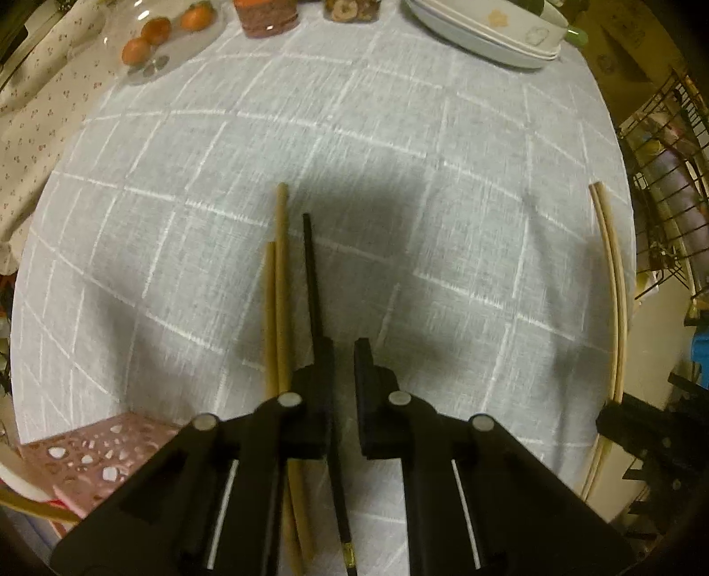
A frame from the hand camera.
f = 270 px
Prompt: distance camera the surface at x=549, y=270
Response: around 13.9 centimetres

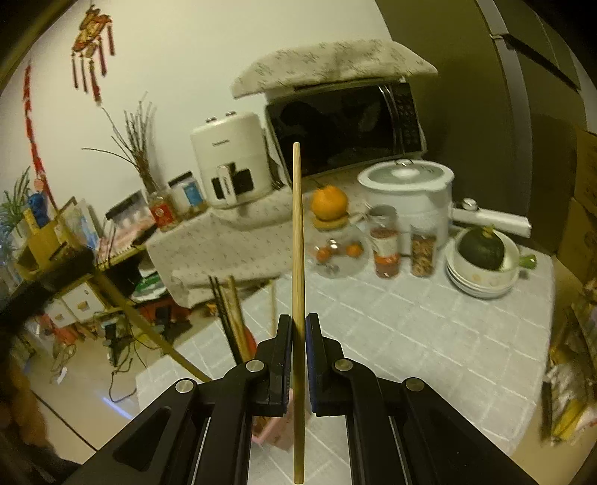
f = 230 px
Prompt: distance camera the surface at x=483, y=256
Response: around 31.3 centimetres

